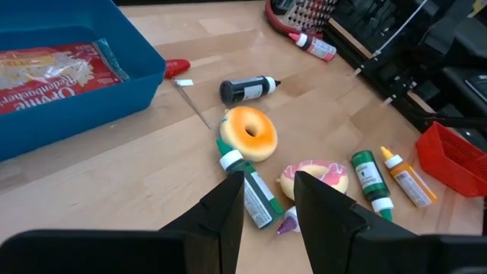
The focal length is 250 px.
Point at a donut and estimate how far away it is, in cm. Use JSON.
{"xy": [247, 129], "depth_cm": 34.6}
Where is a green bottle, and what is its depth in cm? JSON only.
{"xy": [262, 205], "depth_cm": 27.3}
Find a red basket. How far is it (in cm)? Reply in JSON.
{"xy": [457, 153], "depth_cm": 54.6}
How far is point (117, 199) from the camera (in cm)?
24.4
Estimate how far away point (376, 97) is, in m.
0.610
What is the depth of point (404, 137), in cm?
55.4
